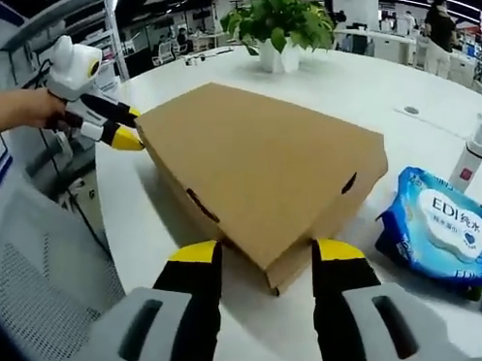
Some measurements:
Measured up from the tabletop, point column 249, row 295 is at 0.000 m.
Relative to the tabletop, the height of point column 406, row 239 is 0.040 m.
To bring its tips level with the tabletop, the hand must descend 0.065 m.
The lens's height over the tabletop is 0.186 m.
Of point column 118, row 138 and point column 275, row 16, point column 118, row 138 is lower.
